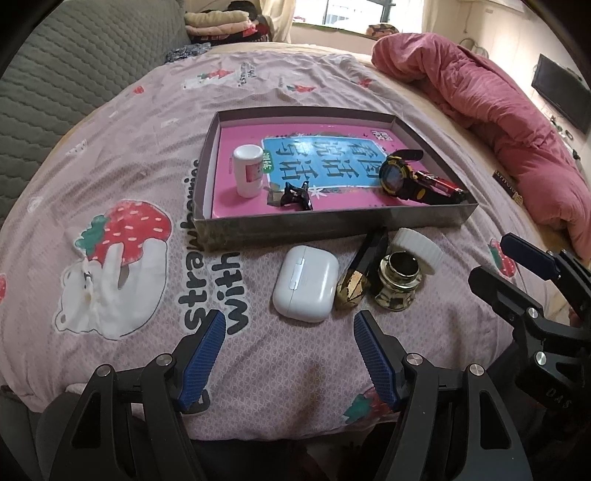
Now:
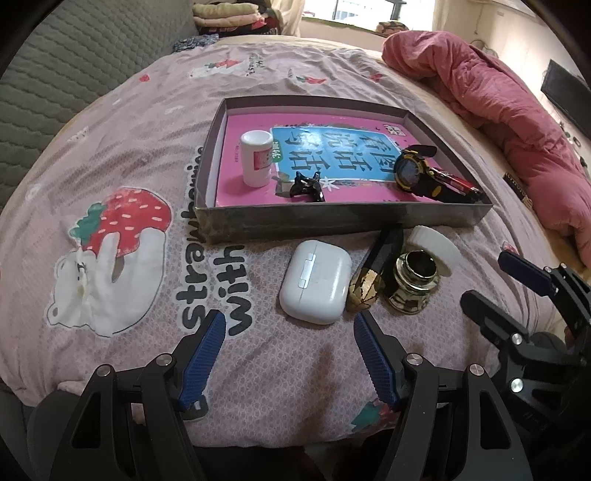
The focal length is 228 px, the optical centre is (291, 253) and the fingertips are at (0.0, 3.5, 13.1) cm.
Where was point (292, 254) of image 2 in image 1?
[283, 259]
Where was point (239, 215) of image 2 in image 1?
[234, 225]
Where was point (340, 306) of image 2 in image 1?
[328, 305]
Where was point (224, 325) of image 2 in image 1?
[223, 324]
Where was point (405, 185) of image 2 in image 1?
[390, 190]
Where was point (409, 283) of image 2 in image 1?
[393, 283]
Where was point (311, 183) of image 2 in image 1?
[299, 192]
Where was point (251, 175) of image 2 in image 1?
[244, 187]
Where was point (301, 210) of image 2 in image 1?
[290, 218]
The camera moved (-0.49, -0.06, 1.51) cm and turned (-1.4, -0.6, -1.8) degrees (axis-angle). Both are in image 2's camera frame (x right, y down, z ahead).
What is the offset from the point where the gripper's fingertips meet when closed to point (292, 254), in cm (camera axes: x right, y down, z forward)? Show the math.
In image 1: (283, 259)
Lens distortion: small
Corrected for the turn = (283, 259) rotated by (1.4, 0.6, 1.8) degrees = (285, 253)
Disparity in x = 285 - 292 = -7 px, too small to triangulate
Estimated depth ≈ 17.2 cm
Right of the camera = (x - centre x) × depth / focal length = (292 - 291) × 17.2 / 228 = 0.1 cm
Down from the camera = (y - centre y) × depth / focal length = (254 - 253) × 17.2 / 228 = 0.1 cm
From the fingertips = (right, down, depth) - fingertips = (0.1, 0.1, 17.2) - (0.0, 3.5, 13.1) = (0.1, -3.4, 4.1) cm
Would closing now pinch that exact spot? no
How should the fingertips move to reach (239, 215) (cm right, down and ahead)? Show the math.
In image 1: (234, 225)
Lens distortion: small
Corrected for the turn = (234, 225) rotated by (1.4, 0.6, 1.8) degrees = (237, 218)
Disparity in y = 218 - 215 = 3 px, too small to triangulate
Estimated depth ≈ 15.2 cm
Right of the camera = (x - centre x) × depth / focal length = (239 - 291) × 15.2 / 228 = -3.5 cm
Down from the camera = (y - centre y) × depth / focal length = (215 - 253) × 15.2 / 228 = -2.5 cm
From the fingertips = (right, down, depth) - fingertips = (-3.5, -2.5, 15.2) - (0.0, 3.5, 13.1) = (-3.5, -6.0, 2.1) cm
Would closing now pinch that exact spot? no
